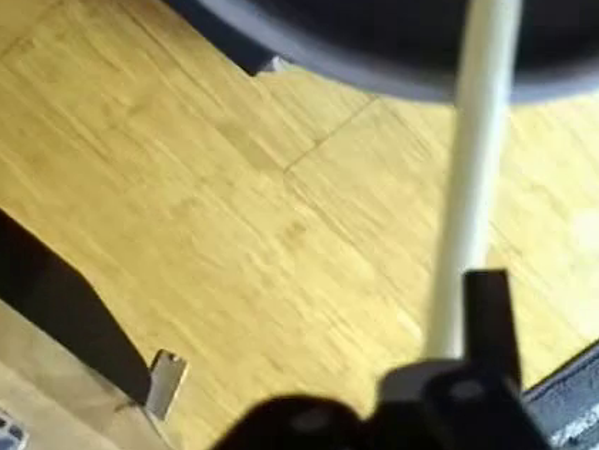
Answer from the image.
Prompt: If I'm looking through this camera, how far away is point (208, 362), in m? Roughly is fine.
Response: 1.4 m.

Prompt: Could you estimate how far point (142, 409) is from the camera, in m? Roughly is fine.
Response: 0.4 m.

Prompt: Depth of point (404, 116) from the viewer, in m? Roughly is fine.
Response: 1.3 m.

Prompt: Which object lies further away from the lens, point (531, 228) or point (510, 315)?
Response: Point (531, 228).

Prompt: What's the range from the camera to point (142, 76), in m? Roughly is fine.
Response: 1.3 m.

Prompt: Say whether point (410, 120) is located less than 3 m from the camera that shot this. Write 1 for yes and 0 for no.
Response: 1

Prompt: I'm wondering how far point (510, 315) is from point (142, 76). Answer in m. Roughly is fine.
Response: 1.1 m.

